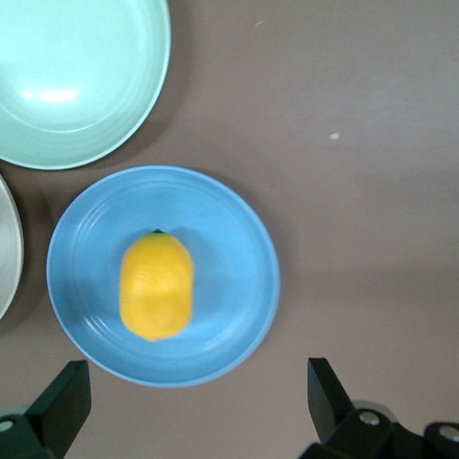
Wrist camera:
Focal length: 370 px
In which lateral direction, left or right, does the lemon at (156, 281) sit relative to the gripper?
left
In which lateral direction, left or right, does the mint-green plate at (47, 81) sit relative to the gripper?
left
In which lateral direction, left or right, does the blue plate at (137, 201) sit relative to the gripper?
left
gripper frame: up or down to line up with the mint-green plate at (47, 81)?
up
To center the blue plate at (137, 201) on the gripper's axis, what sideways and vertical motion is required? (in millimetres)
59 left, 67 up
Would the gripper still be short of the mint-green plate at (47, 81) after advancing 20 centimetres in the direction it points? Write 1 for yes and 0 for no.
0
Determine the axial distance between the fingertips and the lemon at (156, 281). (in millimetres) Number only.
105
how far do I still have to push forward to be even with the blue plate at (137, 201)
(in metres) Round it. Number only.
0.15
